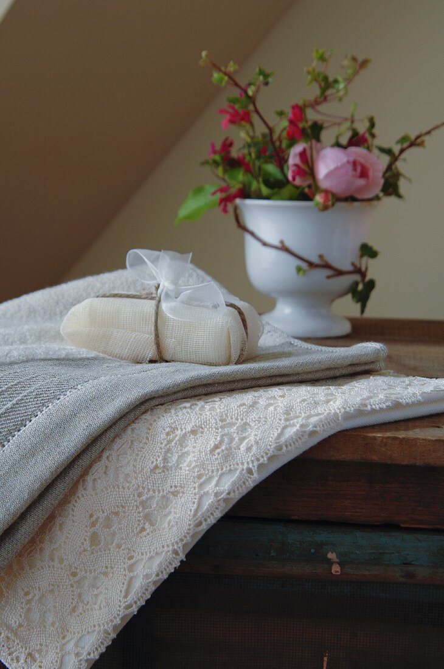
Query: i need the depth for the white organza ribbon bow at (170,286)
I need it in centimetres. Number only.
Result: 60
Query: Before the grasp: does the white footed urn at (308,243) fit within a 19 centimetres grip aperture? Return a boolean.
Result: true
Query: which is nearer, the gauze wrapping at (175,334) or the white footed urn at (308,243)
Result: gauze wrapping
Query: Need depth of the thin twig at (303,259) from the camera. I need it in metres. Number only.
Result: 0.73
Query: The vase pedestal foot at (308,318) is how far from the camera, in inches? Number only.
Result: 30
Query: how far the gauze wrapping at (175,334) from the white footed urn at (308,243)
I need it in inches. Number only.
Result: 8
